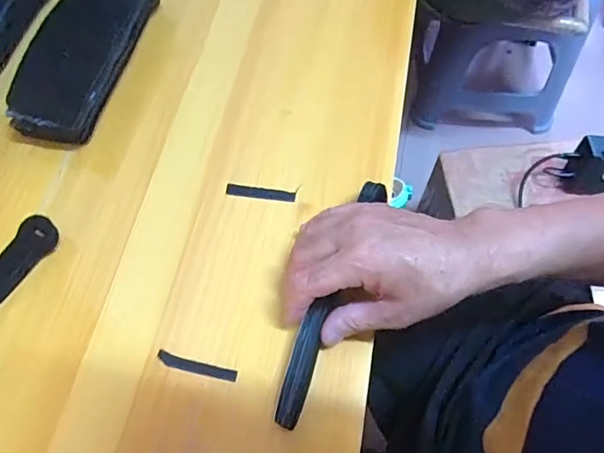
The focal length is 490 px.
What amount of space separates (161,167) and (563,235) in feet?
1.150

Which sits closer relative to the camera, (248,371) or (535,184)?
(248,371)

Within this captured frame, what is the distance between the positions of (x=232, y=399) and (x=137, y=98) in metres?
0.314

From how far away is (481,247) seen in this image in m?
0.319

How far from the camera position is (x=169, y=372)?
361 millimetres

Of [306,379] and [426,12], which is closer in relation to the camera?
[306,379]

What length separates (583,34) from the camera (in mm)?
800

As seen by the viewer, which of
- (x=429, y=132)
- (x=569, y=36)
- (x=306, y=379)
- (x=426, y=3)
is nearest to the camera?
(x=306, y=379)

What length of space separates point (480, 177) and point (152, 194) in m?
0.503

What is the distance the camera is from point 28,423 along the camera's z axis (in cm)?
35.0

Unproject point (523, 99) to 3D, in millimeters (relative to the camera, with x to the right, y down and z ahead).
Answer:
(450, -259, 989)

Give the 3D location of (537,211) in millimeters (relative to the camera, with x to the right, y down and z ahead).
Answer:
(164, -10, 338)

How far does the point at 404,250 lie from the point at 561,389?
0.416 ft

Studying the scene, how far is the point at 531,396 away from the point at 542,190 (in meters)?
0.508

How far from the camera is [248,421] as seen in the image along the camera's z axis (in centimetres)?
34.8

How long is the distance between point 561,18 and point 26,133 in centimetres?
76.7

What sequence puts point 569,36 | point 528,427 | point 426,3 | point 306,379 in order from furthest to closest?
point 569,36, point 426,3, point 306,379, point 528,427

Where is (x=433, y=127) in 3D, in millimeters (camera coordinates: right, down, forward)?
(287, -216, 1063)

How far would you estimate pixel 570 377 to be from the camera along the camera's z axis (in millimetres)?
299

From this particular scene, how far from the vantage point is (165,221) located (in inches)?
17.19

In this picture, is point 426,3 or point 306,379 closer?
point 306,379

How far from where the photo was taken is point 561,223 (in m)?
0.327

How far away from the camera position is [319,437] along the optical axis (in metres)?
0.349
